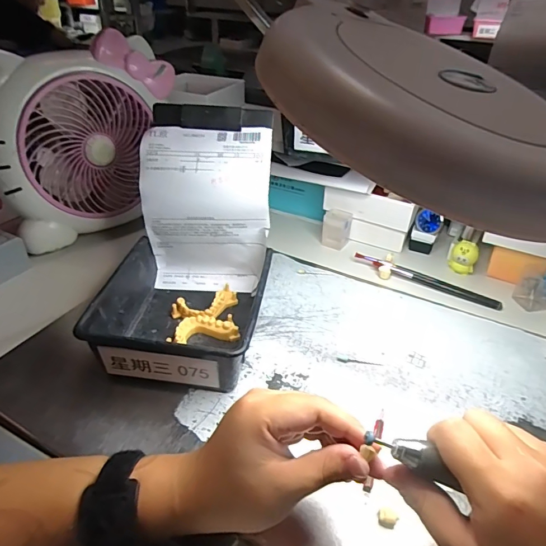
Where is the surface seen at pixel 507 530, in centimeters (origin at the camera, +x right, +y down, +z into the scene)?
(11.4, 12.5, 20.1)

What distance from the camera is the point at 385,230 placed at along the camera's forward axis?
617 mm

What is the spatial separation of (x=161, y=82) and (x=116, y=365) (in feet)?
1.402

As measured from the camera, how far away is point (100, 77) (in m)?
0.552

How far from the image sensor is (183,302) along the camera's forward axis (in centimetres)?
48.6

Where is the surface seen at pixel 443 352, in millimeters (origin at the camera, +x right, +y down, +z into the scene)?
(188, 87, 456)

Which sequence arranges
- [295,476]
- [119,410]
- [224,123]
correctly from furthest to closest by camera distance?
[224,123]
[119,410]
[295,476]

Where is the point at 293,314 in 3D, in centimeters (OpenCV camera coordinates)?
(2.6, 5.0, 50.5)

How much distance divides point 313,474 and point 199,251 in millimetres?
327

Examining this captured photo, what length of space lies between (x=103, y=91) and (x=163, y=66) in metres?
0.097

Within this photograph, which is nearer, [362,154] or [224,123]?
[362,154]

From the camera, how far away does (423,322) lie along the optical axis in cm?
49.7

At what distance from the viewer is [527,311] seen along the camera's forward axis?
1.698 ft

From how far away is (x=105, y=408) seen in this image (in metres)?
0.385

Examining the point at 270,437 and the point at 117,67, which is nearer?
the point at 270,437

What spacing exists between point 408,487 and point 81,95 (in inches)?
23.33

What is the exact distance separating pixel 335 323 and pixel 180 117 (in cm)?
29.8

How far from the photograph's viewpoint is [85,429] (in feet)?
1.201

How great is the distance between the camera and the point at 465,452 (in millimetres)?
226

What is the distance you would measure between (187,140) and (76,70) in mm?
198

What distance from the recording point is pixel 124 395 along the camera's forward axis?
0.396 m

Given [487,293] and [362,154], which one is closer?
[362,154]

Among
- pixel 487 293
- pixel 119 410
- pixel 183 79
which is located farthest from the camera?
pixel 183 79
